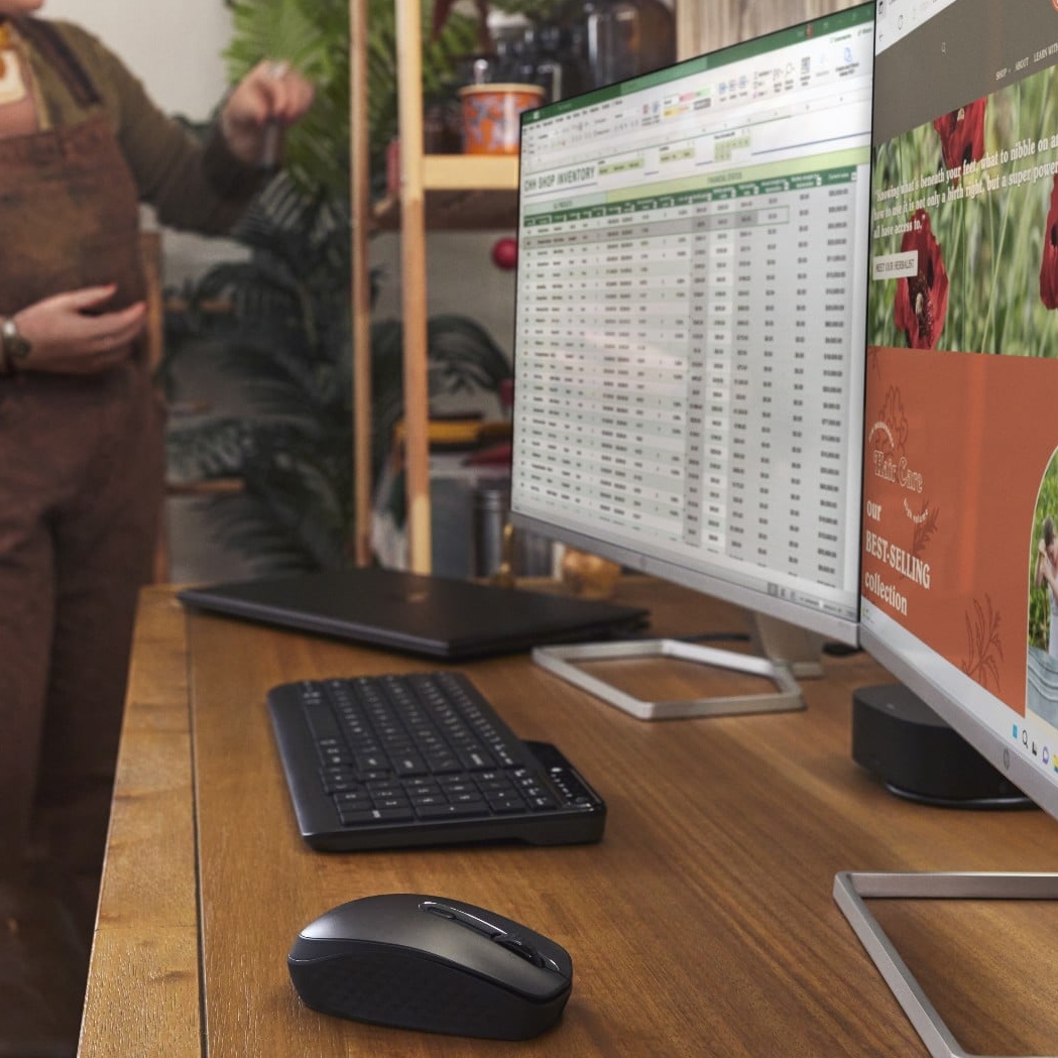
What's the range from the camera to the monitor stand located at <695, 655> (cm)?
About 140.4 cm
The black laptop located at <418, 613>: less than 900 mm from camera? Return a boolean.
False
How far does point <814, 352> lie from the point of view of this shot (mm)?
About 1142 mm
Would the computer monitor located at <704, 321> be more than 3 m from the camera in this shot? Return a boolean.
False
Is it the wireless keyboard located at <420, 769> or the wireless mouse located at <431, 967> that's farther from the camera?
The wireless keyboard
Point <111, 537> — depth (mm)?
About 2248 mm
